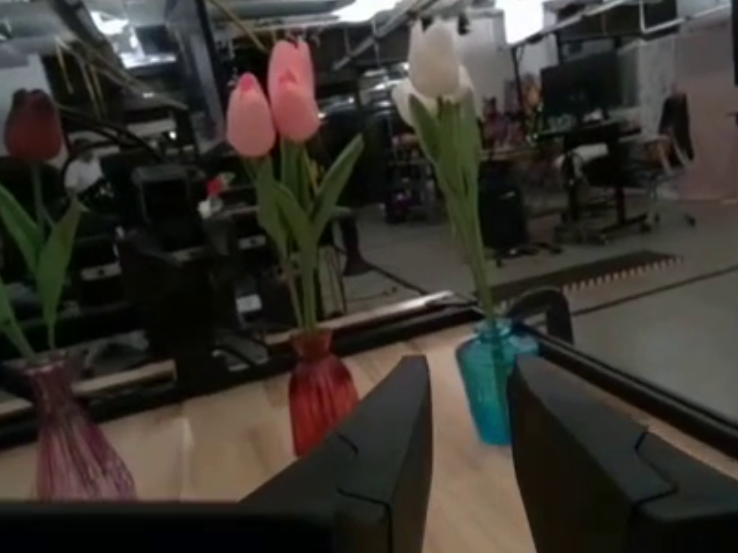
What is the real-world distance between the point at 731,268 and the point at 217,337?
11.568ft

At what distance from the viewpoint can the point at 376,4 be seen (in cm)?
532.4

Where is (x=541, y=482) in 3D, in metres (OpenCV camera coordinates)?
(0.027, 0.032, 0.091)

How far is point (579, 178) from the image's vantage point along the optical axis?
4.882m

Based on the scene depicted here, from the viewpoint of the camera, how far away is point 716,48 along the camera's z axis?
4.531 m

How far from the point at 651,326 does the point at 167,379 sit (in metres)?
2.606

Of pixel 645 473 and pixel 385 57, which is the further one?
pixel 385 57

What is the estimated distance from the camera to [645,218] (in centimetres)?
479.3

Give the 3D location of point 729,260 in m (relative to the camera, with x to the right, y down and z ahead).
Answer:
(2.235, -0.097, 3.494)

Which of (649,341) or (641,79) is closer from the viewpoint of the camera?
(649,341)

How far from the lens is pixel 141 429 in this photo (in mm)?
663

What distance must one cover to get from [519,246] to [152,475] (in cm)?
450.9

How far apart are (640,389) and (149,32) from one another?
5142 mm

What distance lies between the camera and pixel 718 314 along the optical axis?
9.081ft

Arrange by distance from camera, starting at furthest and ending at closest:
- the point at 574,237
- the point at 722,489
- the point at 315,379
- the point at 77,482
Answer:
the point at 574,237 > the point at 315,379 > the point at 77,482 > the point at 722,489

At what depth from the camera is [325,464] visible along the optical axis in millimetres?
66

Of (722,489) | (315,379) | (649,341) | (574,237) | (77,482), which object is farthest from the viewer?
(574,237)

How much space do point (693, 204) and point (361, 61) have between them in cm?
325.7

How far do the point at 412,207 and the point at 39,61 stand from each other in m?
3.419

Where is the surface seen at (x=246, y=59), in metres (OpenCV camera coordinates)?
(-0.265, -0.475, 1.323)

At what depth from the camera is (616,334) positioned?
2783mm

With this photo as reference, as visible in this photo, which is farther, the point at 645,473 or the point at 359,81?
the point at 359,81

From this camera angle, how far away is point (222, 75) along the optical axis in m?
1.045
